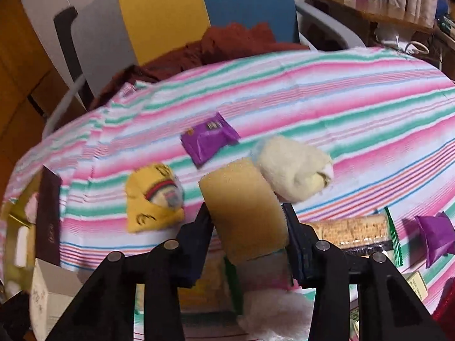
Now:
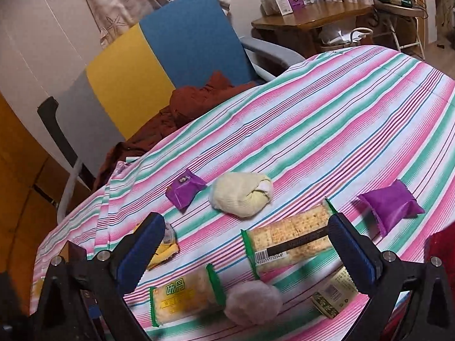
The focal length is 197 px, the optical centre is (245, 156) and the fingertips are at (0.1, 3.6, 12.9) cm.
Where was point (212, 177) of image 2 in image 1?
[249, 133]
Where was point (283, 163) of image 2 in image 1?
[341, 148]
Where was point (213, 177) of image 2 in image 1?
[251, 135]
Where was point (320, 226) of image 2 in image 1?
[378, 240]
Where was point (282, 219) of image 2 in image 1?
[338, 219]
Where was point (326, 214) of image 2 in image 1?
[386, 227]
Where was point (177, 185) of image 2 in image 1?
[202, 130]
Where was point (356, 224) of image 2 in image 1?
[402, 245]
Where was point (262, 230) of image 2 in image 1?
[313, 226]
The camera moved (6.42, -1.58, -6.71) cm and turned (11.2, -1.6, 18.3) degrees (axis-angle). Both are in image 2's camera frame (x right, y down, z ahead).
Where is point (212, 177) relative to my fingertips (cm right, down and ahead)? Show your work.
In image 1: (249, 133)
Lens distortion: small
Corrected for the turn = (249, 133) rotated by (-11.2, 1.6, -18.3) degrees = (253, 170)
Disparity in x = 253 − 212 = 41 px
Pixels from centre = 253 − 245 = 8 px
Depth = (focal length × move right − pixels from centre × move ahead) ÷ disparity = (197 × 6.42 − 8 × (-6.71)) ÷ 41 = (1264.74 − (-53.68)) ÷ 41 = 1318.42 ÷ 41 = 32.2 cm
Right of the camera = (x − centre x) × depth ÷ focal length = (212 − 245) × 32.2 ÷ 197 = -5.4 cm
Down from the camera = (y − centre y) × depth ÷ focal length = (177 − 156) × 32.2 ÷ 197 = 3.4 cm
Offset = (right, down, depth) − fingertips = (-5.4, 3.4, 32.2) − (0.1, 3.6, 12.9) = (-5.5, -0.2, 19.3) cm
Between the fingers? no
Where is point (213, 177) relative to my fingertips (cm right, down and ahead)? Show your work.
In image 1: (251, 135)
Lens distortion: small
Corrected for the turn = (251, 135) rotated by (-11.2, 1.6, -18.3) degrees = (256, 171)
Disparity in x = 256 − 213 = 43 px
Pixels from centre = 256 − 245 = 11 px
Depth = (focal length × move right − pixels from centre × move ahead) ÷ disparity = (197 × 6.42 − 11 × (-6.71)) ÷ 43 = (1264.74 − (-73.81)) ÷ 43 = 1338.55 ÷ 43 = 31.1 cm
Right of the camera ≈ -5.0 cm
Down from the camera ≈ 3.5 cm
Offset = (right, down, depth) − fingertips = (-5.0, 3.5, 31.1) − (0.1, 3.6, 12.9) = (-5.1, -0.1, 18.2) cm
Between the fingers? no
